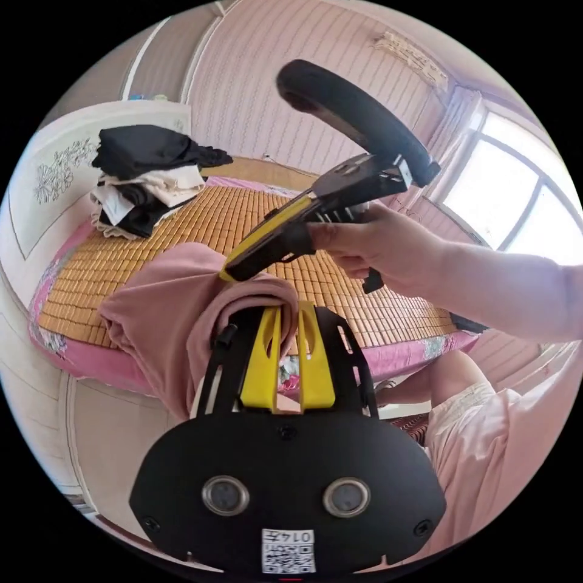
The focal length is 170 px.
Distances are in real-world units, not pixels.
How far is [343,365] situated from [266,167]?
162.2 cm

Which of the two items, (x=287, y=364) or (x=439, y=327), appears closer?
(x=287, y=364)

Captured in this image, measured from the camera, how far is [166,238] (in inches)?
15.75

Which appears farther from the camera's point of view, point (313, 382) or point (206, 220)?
point (206, 220)

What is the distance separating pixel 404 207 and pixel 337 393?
2.376m

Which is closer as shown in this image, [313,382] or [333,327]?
[313,382]

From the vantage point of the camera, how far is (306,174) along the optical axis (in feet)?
4.606

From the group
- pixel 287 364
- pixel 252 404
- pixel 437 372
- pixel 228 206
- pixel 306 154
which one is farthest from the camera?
pixel 306 154

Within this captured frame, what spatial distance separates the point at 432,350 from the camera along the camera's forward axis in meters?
0.494

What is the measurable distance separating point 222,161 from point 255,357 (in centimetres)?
162.2

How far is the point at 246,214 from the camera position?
1.956 ft

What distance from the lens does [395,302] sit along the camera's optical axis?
20.52 inches

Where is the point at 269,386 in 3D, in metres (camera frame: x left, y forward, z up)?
(0.010, 0.065, -0.038)

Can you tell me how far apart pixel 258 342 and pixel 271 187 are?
3.444ft

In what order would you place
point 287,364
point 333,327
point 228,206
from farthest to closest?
point 228,206 → point 287,364 → point 333,327

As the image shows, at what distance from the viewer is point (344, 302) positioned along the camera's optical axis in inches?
17.45

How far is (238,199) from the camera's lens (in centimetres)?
66.6

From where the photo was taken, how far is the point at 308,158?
1485mm

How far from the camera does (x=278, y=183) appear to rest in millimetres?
985

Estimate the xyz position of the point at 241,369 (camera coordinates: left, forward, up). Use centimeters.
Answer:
(2.4, 7.0, -3.3)

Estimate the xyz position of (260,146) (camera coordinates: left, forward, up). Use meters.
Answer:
(0.346, 1.338, 1.536)

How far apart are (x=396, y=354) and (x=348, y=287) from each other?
0.239 metres

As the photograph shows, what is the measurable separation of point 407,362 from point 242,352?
1.828 feet
